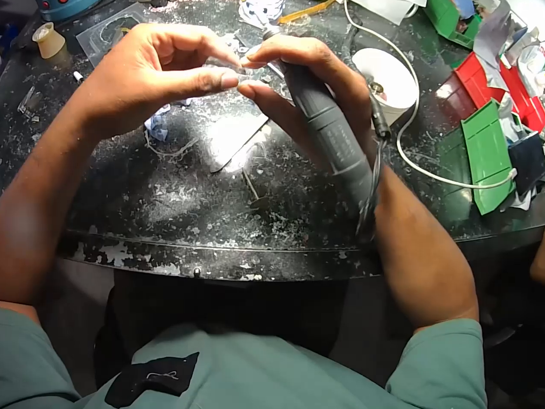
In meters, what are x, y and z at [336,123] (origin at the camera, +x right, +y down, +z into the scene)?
(0.043, -0.052, 0.164)

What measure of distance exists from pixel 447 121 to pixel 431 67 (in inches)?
5.00

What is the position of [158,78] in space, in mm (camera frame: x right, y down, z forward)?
(-72, -81, 144)

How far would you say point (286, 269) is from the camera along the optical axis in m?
0.270

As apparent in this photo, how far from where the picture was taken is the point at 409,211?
227 millimetres

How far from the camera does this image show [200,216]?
26.4 centimetres

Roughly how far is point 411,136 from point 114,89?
366 millimetres

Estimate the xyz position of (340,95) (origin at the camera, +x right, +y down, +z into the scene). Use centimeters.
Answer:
(4.8, -7.3, 16.6)

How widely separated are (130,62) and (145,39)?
20 mm

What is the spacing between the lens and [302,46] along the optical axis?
0.465 ft

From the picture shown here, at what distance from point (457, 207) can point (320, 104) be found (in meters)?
0.308

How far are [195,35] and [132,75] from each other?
0.182 feet

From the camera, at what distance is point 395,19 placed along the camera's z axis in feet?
1.240

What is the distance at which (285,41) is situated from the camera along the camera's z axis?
5.63 inches

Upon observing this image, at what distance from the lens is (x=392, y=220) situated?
22.7 cm

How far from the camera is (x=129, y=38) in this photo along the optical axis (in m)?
0.135

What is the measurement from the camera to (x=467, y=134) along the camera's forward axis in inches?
14.03
